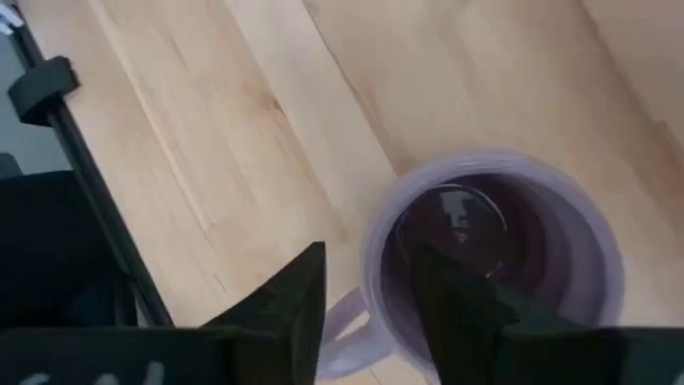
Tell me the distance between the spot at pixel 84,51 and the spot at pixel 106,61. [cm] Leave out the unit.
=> 2.1
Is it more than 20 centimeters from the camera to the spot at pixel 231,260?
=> yes
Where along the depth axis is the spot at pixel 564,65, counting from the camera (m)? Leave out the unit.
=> 0.197
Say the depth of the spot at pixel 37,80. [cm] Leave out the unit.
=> 26.0
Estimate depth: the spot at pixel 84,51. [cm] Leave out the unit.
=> 26.0
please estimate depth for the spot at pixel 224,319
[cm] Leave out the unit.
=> 6.2
